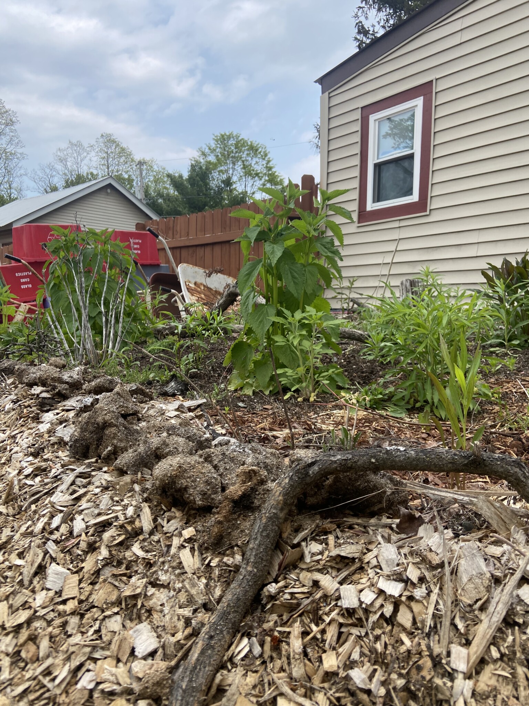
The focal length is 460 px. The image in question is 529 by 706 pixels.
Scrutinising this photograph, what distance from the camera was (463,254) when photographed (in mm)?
5516

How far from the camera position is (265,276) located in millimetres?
2719

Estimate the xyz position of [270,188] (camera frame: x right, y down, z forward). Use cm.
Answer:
(3, -90, 253)

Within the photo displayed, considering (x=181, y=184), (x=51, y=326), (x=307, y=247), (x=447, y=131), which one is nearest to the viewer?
(x=307, y=247)

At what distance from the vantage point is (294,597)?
3.97ft

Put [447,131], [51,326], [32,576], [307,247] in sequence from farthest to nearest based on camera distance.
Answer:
[447,131]
[51,326]
[307,247]
[32,576]

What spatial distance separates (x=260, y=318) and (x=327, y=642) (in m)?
1.65

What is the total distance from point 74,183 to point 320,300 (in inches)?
1696

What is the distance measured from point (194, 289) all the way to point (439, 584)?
5148 mm

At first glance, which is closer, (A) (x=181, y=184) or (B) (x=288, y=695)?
(B) (x=288, y=695)

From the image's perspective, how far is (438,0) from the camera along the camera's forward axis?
5.59 m

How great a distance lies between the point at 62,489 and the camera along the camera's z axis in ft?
5.76

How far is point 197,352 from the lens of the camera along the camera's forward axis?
137 inches

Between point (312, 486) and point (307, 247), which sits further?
point (307, 247)

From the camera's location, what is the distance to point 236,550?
4.38ft

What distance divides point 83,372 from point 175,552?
190 cm

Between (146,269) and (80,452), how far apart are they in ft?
20.4

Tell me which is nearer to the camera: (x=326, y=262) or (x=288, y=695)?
(x=288, y=695)

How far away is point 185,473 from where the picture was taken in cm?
151

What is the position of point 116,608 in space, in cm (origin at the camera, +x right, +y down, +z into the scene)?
(-40, 69, 124)

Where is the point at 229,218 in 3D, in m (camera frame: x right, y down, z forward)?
(-0.69, -2.63, 8.99)

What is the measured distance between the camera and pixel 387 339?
304cm

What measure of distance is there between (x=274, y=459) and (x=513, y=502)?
2.71 ft
